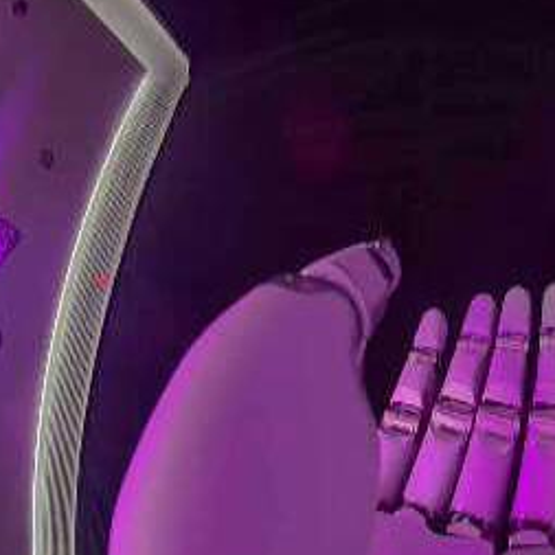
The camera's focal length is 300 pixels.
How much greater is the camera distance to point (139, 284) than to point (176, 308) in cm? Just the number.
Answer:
16.2
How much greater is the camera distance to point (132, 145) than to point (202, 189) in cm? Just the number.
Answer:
24.6
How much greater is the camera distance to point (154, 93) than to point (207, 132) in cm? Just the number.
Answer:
19.8
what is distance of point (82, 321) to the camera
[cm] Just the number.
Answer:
112.5
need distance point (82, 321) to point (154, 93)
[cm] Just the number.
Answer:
96.9
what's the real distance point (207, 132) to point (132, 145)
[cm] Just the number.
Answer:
41.7
